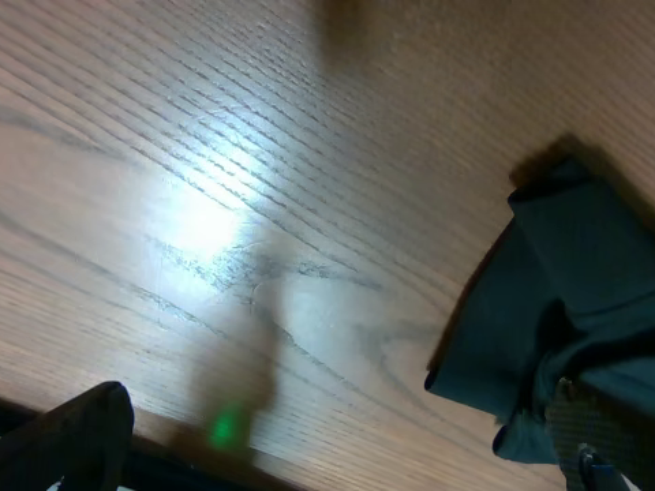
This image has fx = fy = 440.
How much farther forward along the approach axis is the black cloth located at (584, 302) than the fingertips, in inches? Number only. 4
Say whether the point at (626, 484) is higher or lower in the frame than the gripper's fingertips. lower
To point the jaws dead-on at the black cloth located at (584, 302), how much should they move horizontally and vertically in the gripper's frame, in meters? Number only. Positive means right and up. [+0.11, -0.04]
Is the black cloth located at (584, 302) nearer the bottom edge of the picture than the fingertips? no
